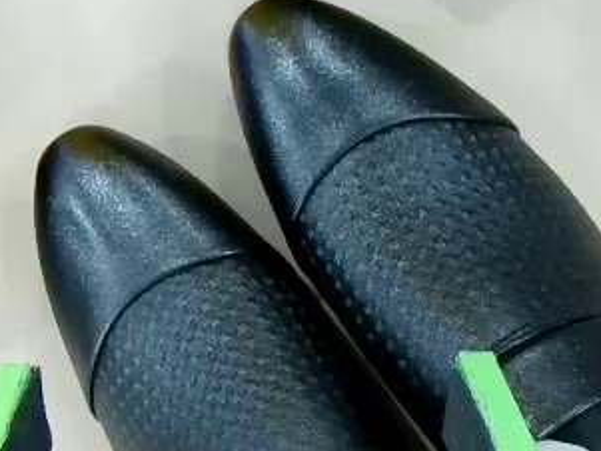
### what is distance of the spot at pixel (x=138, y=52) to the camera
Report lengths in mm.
Approx. 261 mm

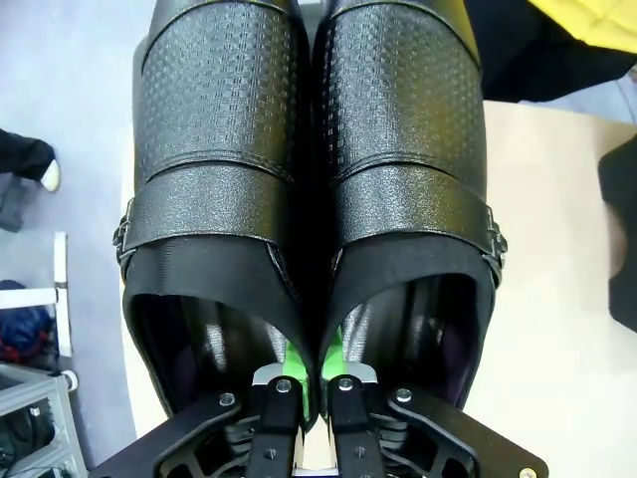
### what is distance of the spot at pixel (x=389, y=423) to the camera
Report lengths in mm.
Approx. 97 mm

